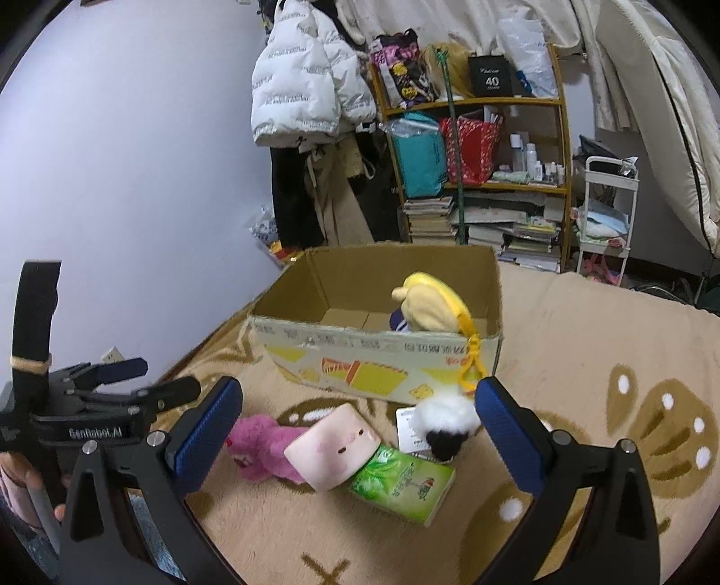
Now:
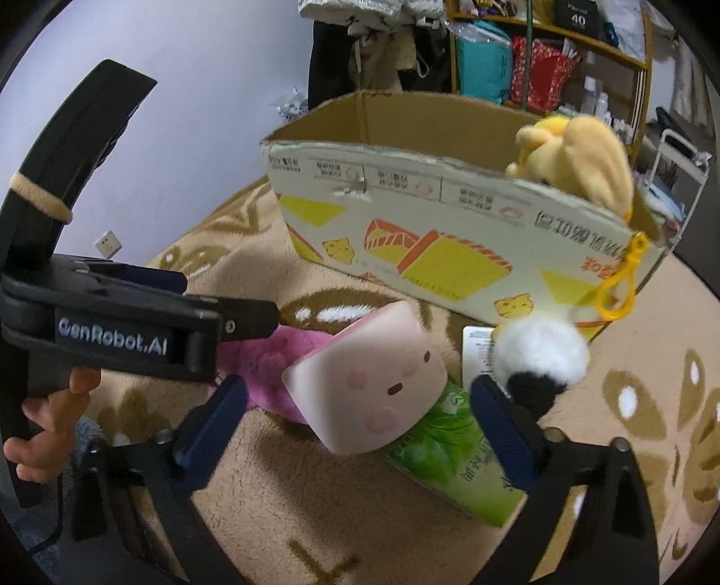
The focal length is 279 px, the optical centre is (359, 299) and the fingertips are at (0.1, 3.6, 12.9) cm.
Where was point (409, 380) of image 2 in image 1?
[350, 445]
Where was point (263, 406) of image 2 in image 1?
[276, 474]
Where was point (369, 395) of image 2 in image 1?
[328, 455]
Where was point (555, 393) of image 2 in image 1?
[454, 439]
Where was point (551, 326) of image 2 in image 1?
[441, 400]
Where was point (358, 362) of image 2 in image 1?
[320, 439]
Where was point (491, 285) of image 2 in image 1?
[401, 384]
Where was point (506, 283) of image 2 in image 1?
[409, 381]
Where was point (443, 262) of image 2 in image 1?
[368, 376]
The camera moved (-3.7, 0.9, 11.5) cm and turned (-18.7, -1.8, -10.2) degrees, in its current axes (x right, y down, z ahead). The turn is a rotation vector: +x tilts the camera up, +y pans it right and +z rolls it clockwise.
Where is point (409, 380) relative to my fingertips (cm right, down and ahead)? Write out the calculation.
In image 1: (350, 445)
Lens distortion: too large to triangulate
Depth ≈ 11.7 cm
Right of the camera ≈ 2.2 cm
Down from the camera ≈ 3.6 cm
From the fingertips = (right, down, depth) − fingertips = (2.2, 3.6, 11.7) − (0.1, 3.6, 12.9) = (2.1, 0.0, -1.2) cm
If I closed now, would that point be between the fingertips? maybe
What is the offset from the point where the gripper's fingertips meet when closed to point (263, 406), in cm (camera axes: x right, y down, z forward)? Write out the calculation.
In image 1: (276, 474)
Lens distortion: too large to triangulate
Depth ≈ 14.4 cm
Right of the camera ≈ -5.5 cm
Down from the camera ≈ 6.1 cm
From the fingertips = (right, down, depth) − fingertips = (-5.5, 6.1, 14.4) − (0.1, 3.6, 12.9) = (-5.6, 2.5, 1.5) cm
If I closed now, would that point be between the fingertips? no
